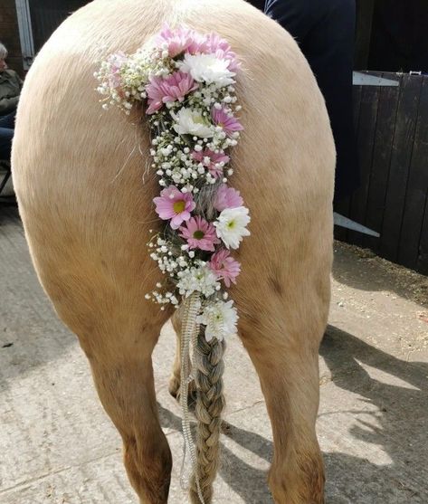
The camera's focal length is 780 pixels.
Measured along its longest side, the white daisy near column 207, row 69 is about 7.4 cm.
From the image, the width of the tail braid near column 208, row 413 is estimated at 3.9 cm.
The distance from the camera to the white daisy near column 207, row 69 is 104.7 cm.
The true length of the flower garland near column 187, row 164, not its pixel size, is 43.6 cm.
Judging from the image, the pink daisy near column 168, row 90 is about 6.7 cm long.
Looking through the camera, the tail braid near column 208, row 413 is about 120.3 cm away.
